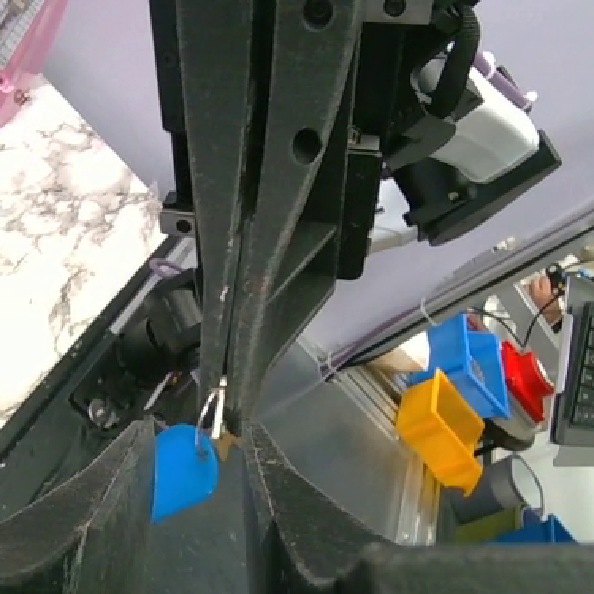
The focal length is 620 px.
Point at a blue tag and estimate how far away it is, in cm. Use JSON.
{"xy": [186, 469], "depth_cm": 16.5}
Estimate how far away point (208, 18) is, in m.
0.16
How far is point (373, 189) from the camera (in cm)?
20.2
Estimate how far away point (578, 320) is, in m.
0.61
